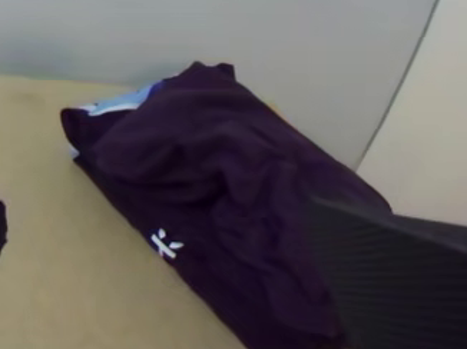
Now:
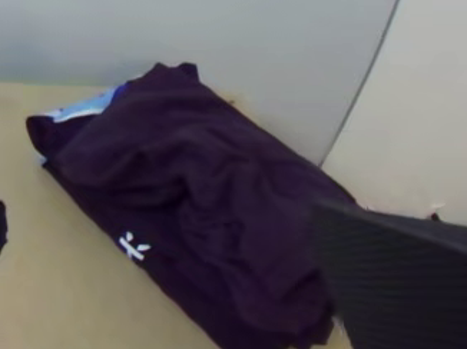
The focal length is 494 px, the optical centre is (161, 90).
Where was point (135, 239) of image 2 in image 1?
[167, 236]
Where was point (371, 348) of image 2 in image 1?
on the gripper
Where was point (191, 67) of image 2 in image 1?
[228, 67]
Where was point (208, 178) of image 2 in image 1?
[246, 173]
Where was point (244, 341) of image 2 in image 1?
[275, 343]
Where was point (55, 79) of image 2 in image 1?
[84, 77]
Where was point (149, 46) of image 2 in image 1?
[184, 45]
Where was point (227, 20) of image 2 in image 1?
[263, 22]
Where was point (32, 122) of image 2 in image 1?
[66, 114]
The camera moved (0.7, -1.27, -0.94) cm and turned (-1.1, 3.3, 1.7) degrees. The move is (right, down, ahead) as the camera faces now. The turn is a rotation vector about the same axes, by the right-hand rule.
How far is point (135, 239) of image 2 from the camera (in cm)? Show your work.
Same point in image 1: (167, 236)
Lens distortion: too large to triangulate
Estimated depth ≈ 38.6 cm
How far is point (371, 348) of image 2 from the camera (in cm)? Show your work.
Same point in image 1: it moves with the camera, so can't triangulate
Estimated depth ≈ 7.7 cm
